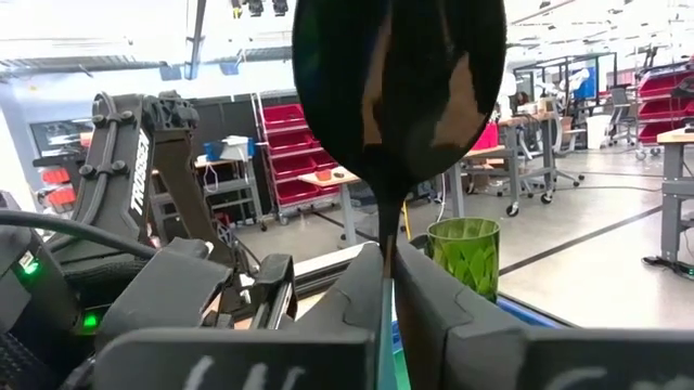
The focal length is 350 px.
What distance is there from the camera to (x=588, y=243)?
2549 mm

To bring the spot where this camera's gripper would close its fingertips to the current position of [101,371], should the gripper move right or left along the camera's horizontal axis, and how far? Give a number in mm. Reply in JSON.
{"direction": "left", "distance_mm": 37}

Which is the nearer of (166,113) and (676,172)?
(166,113)

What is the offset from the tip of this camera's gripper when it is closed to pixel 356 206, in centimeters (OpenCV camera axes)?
(6.3, 7.3, 312.2)

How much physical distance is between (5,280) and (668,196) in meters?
2.87

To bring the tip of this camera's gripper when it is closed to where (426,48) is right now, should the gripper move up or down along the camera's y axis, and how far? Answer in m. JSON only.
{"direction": "up", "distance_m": 0.052}

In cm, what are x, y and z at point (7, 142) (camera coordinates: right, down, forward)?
(-355.4, -56.2, 362.1)

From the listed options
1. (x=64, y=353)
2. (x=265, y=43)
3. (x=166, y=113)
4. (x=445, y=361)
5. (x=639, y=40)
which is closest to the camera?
(x=445, y=361)

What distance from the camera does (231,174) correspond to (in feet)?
12.47

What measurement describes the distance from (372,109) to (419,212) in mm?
3678

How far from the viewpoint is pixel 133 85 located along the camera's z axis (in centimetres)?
424.6

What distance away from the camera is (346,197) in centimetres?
280.3

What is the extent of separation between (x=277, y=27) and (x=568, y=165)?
14.222ft

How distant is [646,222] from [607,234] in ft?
1.40

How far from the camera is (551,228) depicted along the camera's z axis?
9.509ft

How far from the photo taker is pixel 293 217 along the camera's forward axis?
4202 mm

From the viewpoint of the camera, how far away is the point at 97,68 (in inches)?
158.33

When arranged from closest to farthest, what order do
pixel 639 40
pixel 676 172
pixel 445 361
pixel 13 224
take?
pixel 445 361, pixel 13 224, pixel 676 172, pixel 639 40

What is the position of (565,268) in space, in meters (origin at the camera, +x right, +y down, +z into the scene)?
(1.401, 0.463, 2.244)

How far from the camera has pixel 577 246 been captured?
8.244 feet

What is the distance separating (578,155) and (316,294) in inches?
227.06

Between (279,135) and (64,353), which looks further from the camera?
(279,135)

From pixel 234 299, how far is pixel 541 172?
3.67 meters

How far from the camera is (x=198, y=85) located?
4374mm

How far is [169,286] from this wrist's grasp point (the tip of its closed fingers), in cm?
8.5

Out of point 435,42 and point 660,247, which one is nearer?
point 435,42

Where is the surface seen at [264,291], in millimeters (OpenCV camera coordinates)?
(-52, 59, 217)
